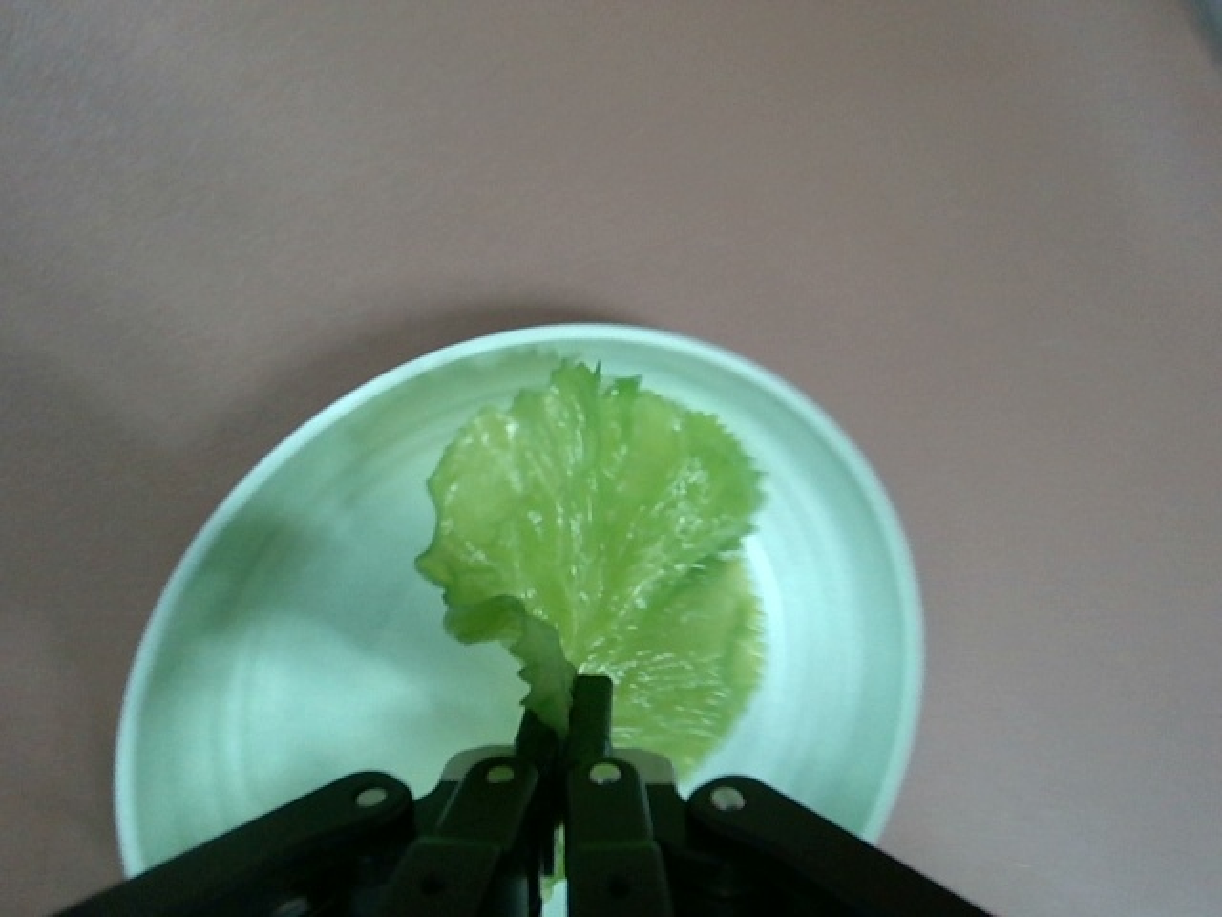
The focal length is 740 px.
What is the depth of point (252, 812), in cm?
16.3
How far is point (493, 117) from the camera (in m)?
0.175
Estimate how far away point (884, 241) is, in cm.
21.8
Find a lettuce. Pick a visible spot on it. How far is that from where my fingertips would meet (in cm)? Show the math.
Where the fingertips would meet: pixel (570, 746), depth ≈ 16.4 cm
Lettuce: pixel (594, 537), depth ≈ 16.9 cm
Forward = object depth − fingertip depth = 16.9 − 16.4 = 0.5 cm
Right of the fingertips ≈ 0.5 cm
Down from the fingertips ≈ -4.6 cm
Distance = √(forward² + right² + down²) = √(0.5² + 0.5² + (-4.6)²) = 4.7 cm
